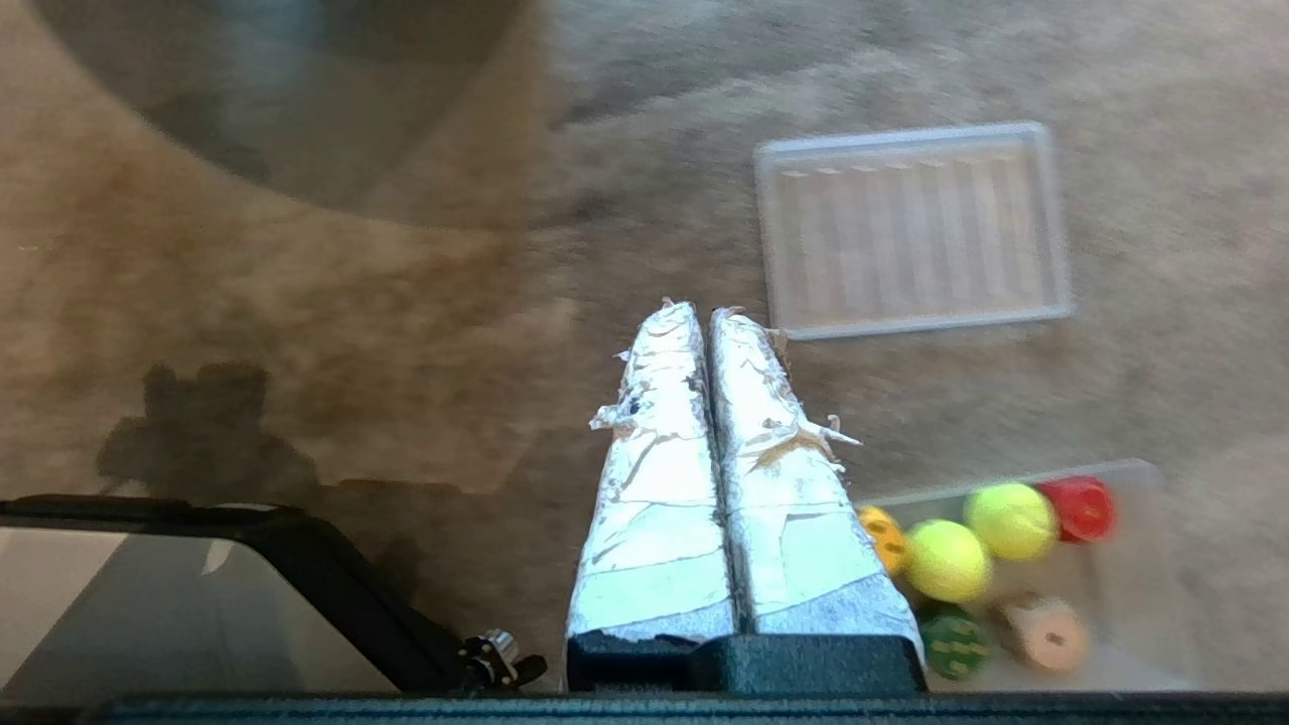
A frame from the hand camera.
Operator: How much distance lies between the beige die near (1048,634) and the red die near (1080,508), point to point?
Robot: 10.8 cm
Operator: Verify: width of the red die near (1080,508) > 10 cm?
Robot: No
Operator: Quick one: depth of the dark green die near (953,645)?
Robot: 52.3 cm
